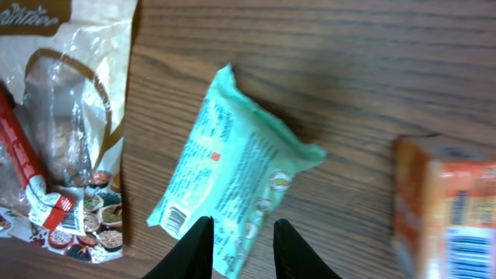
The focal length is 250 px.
fingertip advance needed to reach the teal pack at <245, 155> (centimeters) = 5.0
fingertip advance needed to reach the packet at <66, 37> (centimeters) = 10.9
the packet at <66, 37> L/R of the jaws = left
